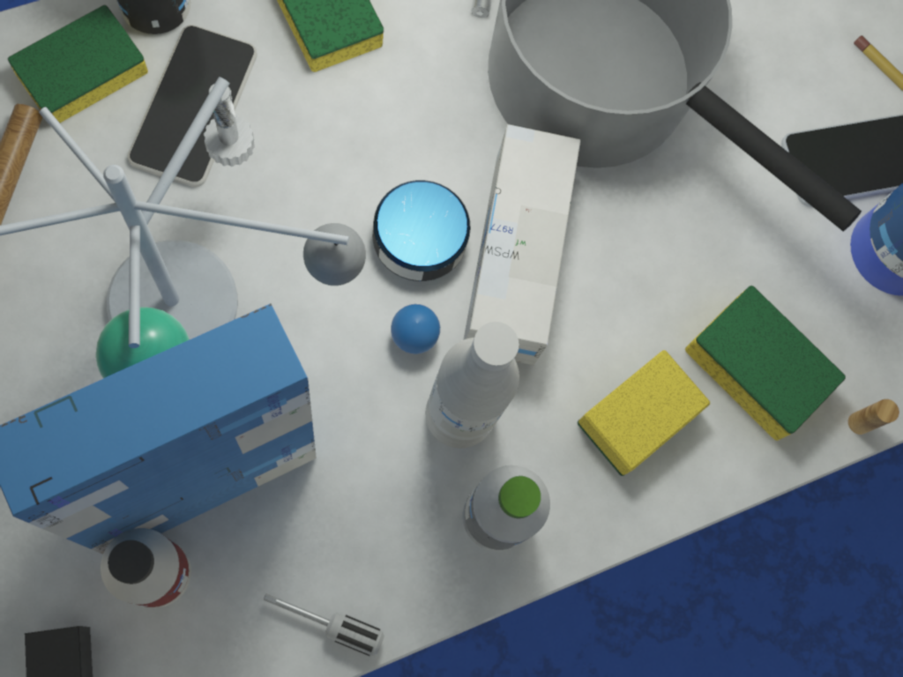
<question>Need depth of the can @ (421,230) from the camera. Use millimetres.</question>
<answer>974</answer>
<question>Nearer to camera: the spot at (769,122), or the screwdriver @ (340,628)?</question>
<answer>screwdriver @ (340,628)</answer>
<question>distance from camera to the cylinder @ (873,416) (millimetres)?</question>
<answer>956</answer>
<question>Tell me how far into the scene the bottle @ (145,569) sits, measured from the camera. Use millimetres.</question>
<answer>791</answer>
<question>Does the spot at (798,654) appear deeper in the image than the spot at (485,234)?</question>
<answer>yes</answer>
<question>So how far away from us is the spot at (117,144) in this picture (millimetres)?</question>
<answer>1005</answer>
